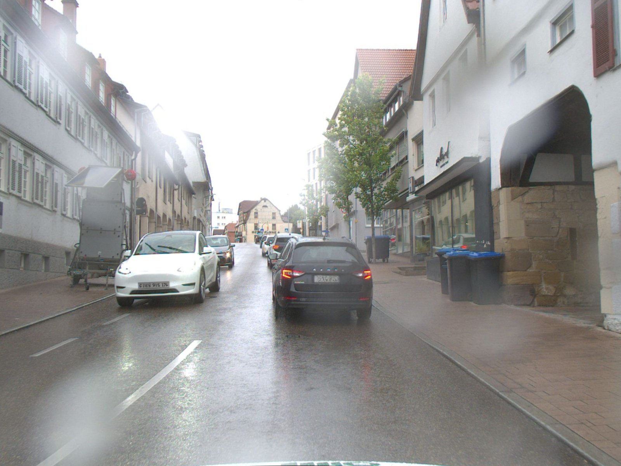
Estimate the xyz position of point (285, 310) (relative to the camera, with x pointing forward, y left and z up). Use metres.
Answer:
(10.37, 0.42, -1.22)

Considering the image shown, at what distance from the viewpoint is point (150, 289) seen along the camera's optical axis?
1378cm

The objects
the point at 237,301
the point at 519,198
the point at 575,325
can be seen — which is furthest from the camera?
the point at 237,301

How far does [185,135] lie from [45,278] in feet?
182

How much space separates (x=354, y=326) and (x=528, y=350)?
3.21 meters

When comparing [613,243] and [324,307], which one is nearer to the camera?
[613,243]

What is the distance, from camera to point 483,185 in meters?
14.7

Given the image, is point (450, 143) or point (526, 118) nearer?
point (526, 118)

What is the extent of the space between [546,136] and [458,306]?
4.11 meters

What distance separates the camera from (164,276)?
45.3 feet

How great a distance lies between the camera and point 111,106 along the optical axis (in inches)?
1258

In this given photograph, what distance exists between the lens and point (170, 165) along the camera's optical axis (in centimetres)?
5548

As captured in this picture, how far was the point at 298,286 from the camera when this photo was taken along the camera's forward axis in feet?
34.4

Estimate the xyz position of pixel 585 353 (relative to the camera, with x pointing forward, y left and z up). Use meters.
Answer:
(7.68, -3.33, -1.40)

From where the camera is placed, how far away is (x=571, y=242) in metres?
13.4

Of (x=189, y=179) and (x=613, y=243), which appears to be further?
(x=189, y=179)

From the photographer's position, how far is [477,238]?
49.6 ft

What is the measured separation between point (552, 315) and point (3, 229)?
13853 mm

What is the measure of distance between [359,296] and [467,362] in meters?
3.19

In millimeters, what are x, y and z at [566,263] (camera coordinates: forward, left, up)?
(13406, -5430, -610)

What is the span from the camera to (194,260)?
1432cm

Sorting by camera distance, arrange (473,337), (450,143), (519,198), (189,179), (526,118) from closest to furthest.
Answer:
(473,337), (526,118), (519,198), (450,143), (189,179)

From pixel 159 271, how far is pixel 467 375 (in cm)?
848
